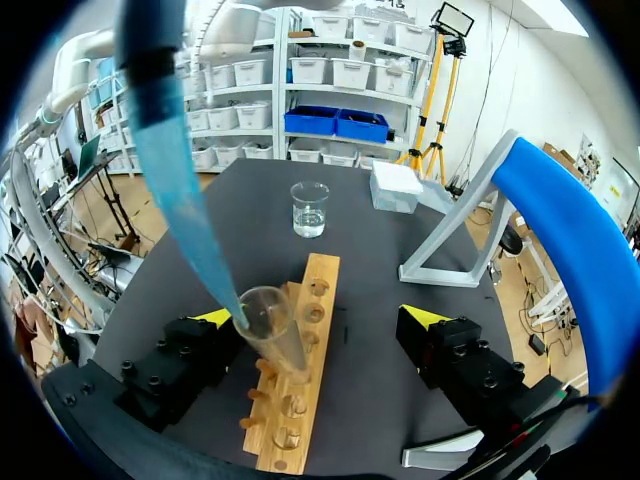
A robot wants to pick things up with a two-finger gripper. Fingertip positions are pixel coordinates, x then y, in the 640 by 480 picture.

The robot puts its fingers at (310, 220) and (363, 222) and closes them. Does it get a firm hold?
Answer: No

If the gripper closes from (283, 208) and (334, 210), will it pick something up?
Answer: Yes

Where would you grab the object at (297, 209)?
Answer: [[285, 204], [333, 206]]

